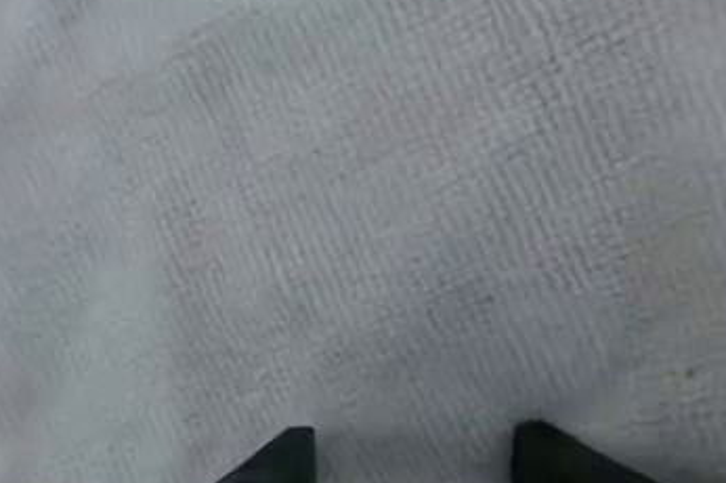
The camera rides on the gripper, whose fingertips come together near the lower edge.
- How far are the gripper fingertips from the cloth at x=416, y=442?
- 0.3 cm.
